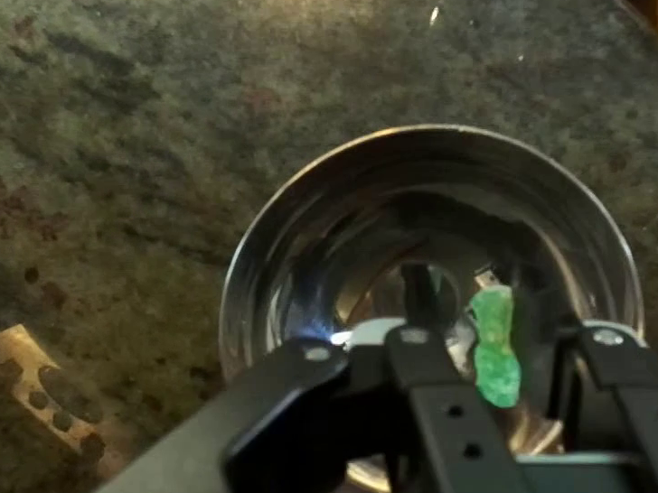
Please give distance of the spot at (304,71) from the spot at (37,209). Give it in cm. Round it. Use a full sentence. The vector from the spot at (304,71) to the spot at (37,209) has a length of 11 centimeters.
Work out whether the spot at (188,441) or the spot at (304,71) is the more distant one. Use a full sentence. Ranking the spot at (188,441) and the spot at (304,71) by depth, the farther comes out as the spot at (304,71).
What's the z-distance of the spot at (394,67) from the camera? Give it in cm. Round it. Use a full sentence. From the viewpoint of this photo, the spot at (394,67) is 24 centimeters away.
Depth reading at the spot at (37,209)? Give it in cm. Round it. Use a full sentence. Relative to the camera, the spot at (37,209) sits at a depth of 25 centimeters.
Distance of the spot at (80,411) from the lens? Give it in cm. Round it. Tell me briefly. The scene depth at the spot at (80,411) is 26 centimeters.
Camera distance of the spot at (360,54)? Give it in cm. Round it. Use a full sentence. The camera sees the spot at (360,54) at a depth of 24 centimeters.
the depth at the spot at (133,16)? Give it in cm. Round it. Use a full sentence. The photo places the spot at (133,16) at a depth of 24 centimeters.
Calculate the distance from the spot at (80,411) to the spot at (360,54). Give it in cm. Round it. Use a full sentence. The vector from the spot at (80,411) to the spot at (360,54) has a length of 17 centimeters.
